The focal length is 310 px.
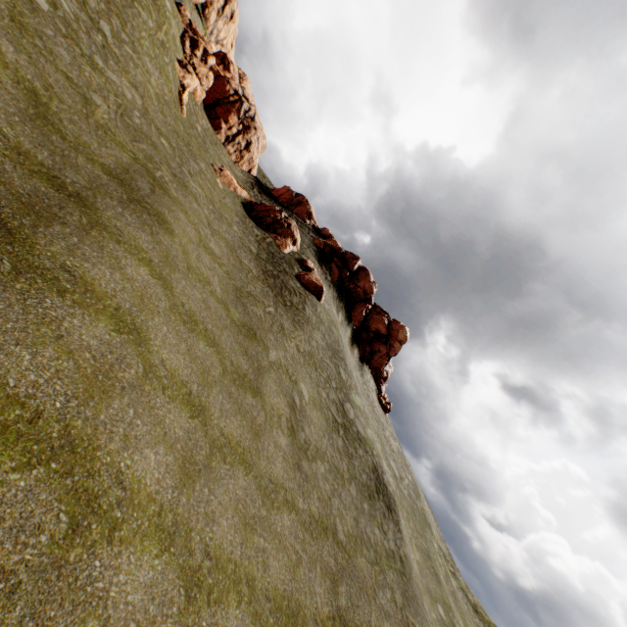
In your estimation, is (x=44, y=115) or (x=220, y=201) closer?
(x=44, y=115)

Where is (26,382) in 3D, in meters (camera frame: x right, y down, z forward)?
(-4.37, 1.05, 4.78)

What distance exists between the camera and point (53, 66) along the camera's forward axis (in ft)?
36.7

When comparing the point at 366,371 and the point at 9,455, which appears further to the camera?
the point at 366,371

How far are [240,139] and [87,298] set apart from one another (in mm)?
35560

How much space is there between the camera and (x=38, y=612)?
3.82 meters

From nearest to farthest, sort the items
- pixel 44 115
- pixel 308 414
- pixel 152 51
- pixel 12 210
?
pixel 12 210 < pixel 44 115 < pixel 308 414 < pixel 152 51

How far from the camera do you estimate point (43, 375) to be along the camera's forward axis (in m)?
5.05

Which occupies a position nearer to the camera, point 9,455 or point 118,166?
point 9,455

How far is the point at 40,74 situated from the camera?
10305 millimetres

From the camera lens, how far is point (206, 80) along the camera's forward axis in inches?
1148

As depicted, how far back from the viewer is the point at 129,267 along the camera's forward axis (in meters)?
8.59

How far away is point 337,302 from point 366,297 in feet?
16.6

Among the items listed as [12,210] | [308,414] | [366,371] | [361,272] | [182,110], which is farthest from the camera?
[366,371]

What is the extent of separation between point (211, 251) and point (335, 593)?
1552 centimetres

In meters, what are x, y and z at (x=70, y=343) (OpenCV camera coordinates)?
(-4.44, 0.55, 5.72)

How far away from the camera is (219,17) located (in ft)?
170

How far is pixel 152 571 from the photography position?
553 centimetres

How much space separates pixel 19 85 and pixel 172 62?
19.0 m

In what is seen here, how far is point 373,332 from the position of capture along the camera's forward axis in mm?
43438

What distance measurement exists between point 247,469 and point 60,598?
6326 mm

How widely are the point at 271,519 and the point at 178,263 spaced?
9.55 metres

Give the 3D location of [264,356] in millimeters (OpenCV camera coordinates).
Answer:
(-2415, 2080, 15305)
